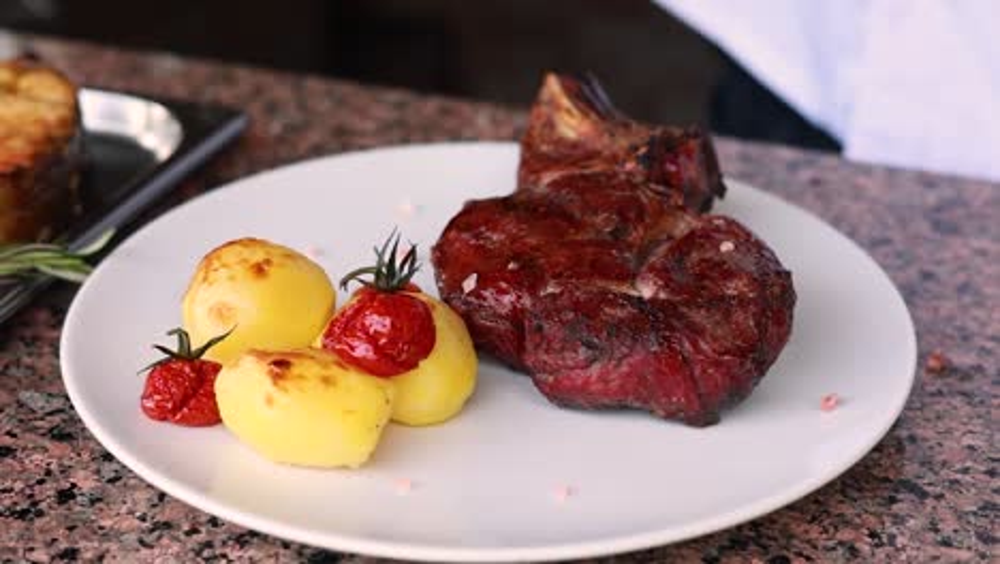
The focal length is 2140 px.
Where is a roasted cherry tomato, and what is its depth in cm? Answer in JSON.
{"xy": [383, 317], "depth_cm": 65.3}
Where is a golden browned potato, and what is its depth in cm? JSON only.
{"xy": [304, 406], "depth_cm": 62.9}
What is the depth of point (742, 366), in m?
0.659
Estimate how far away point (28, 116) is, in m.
0.823
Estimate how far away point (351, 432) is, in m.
0.634
